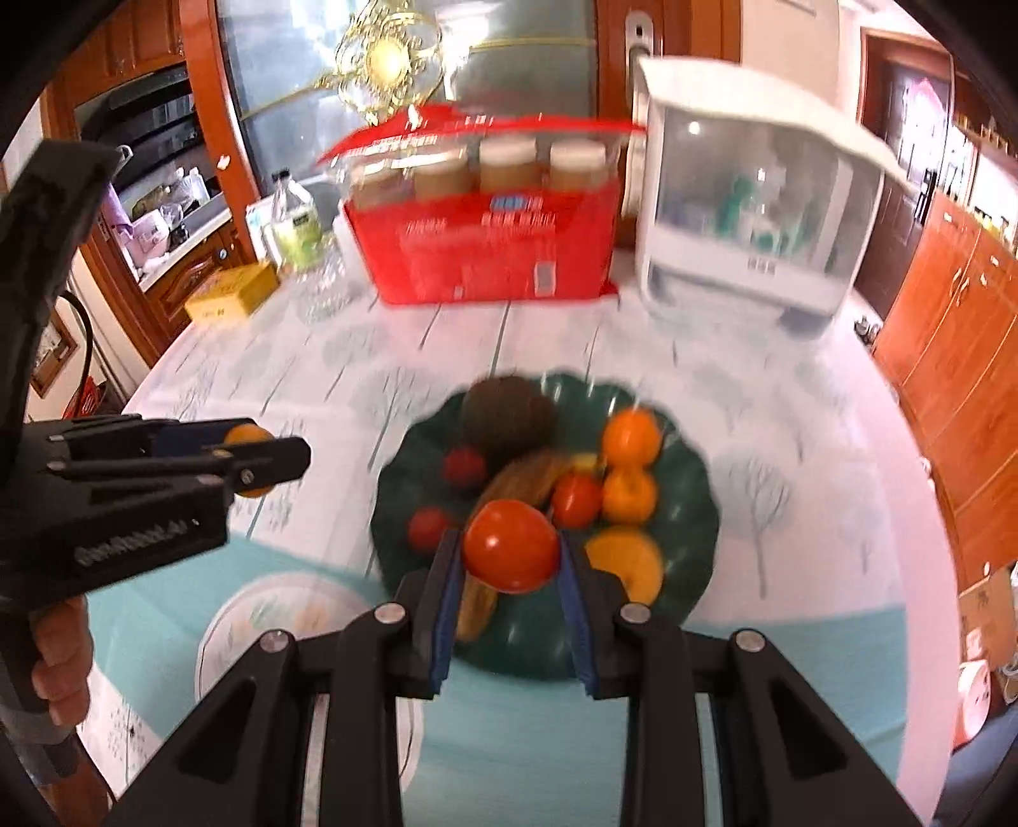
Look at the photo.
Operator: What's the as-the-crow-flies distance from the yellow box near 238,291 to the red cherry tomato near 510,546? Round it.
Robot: 62 cm
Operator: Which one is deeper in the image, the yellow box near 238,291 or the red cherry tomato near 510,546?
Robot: The yellow box
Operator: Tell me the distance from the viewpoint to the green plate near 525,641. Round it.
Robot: 21 cm
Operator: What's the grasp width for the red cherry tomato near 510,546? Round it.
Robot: 3 cm
